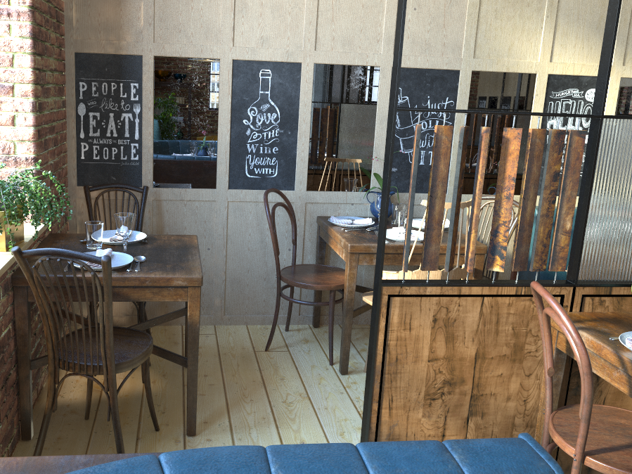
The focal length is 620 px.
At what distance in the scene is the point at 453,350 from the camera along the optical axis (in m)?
2.29

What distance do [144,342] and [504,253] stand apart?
1.41m

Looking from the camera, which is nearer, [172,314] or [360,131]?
[172,314]

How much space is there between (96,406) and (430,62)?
107 inches

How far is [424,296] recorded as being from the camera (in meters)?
2.22

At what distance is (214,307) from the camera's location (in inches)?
153

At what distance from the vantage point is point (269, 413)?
2.90 m

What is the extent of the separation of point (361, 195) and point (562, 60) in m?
1.50

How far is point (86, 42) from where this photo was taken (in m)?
3.37

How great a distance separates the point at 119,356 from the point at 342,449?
1.42m

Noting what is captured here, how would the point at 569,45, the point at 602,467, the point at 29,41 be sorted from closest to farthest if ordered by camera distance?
1. the point at 602,467
2. the point at 29,41
3. the point at 569,45

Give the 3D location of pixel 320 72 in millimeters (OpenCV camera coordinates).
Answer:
(25, -981, 3712)

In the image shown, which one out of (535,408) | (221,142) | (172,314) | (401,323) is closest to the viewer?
(401,323)

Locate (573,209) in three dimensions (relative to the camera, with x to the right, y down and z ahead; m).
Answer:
(0.89, -0.10, 2.28)

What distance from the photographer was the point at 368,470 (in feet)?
3.62

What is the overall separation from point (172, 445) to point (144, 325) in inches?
25.2

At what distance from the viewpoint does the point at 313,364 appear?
3.46m

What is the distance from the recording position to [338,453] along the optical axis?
1.13m

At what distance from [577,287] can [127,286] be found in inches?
66.4

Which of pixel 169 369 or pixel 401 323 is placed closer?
pixel 401 323

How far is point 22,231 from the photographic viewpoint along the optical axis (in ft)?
7.98

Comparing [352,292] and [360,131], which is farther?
[360,131]

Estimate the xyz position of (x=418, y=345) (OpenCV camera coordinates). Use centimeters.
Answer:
(36, 39, 226)
